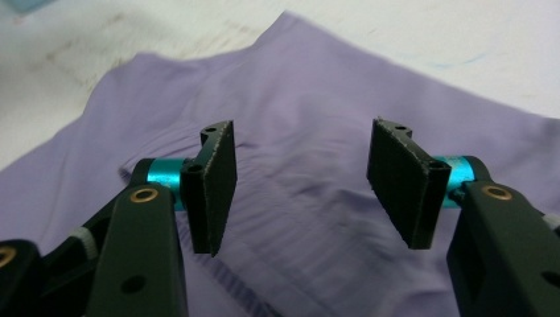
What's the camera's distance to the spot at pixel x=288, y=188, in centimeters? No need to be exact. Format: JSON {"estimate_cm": 15}
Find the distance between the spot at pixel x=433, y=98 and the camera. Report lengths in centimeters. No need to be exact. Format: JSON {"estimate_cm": 18}
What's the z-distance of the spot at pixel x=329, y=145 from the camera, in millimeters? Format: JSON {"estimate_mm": 164}
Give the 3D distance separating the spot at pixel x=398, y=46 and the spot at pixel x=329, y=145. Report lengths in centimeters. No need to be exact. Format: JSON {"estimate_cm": 10}
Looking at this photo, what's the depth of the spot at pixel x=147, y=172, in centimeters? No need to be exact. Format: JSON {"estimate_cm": 8}
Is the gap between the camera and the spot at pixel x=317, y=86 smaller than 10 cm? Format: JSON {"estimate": false}
